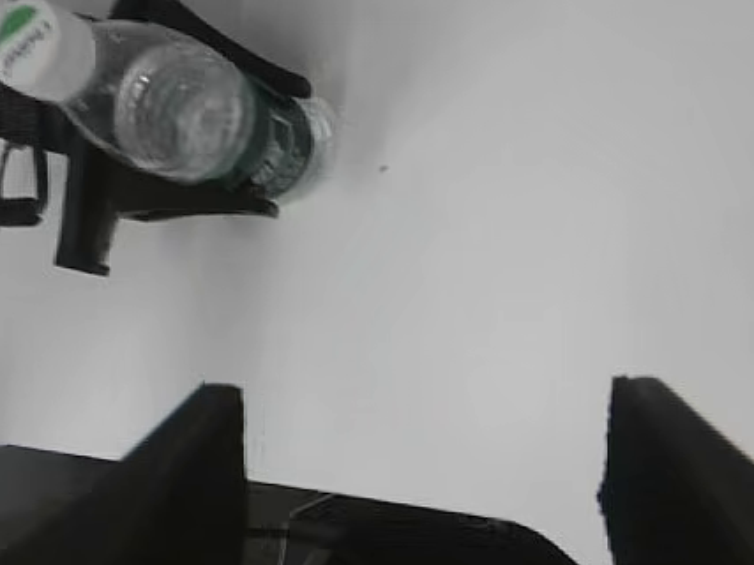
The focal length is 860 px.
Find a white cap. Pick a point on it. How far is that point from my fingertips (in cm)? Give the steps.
Where the fingertips would meet: at (427, 443), depth ≈ 12.1 cm
White cap: at (39, 46), depth ≈ 30.3 cm
Forward = object depth - fingertip depth = 30.3 - 12.1 = 18.2 cm
Right of the fingertips ≈ -13.6 cm
Down from the fingertips ≈ -10.0 cm
Distance = √(forward² + right² + down²) = √(18.2² + (-13.6)² + (-10.0)²) = 24.8 cm
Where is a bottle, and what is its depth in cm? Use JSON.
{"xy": [260, 143], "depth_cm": 38.5}
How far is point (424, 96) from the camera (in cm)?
42.5
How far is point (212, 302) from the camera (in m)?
0.468
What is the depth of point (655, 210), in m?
0.391
